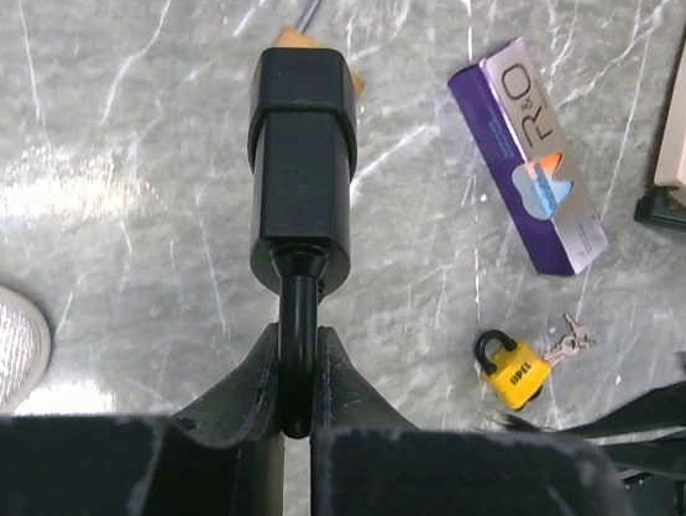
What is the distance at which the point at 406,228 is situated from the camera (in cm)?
37.9

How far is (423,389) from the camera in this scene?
1.276 ft

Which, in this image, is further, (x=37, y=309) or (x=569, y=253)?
(x=569, y=253)

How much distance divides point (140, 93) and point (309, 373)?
0.857 ft

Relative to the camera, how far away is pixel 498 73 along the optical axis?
1.192 feet

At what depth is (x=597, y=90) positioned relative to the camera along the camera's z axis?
1.514ft

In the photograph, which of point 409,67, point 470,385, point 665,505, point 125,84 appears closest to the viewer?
point 125,84

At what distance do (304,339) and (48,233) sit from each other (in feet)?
0.789

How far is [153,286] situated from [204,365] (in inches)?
2.45

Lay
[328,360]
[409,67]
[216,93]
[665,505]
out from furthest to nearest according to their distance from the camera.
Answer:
[665,505], [409,67], [216,93], [328,360]

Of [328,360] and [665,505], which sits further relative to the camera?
[665,505]

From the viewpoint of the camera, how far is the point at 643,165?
490 mm

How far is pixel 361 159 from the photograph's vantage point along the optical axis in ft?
1.186

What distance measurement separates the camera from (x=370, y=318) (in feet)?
1.206

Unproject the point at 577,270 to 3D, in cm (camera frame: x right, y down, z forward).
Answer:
(19.1, 1.0, 39.8)

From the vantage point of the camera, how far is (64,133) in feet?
0.923

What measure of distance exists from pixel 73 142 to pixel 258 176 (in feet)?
0.748

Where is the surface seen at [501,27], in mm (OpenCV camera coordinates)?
(132, -192, 413)

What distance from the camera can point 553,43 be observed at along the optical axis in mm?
438

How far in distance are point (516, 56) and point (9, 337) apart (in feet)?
1.266

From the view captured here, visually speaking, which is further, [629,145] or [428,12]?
[629,145]

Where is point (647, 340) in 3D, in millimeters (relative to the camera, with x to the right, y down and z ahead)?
(312, 85, 501)

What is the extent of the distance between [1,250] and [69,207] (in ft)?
0.144
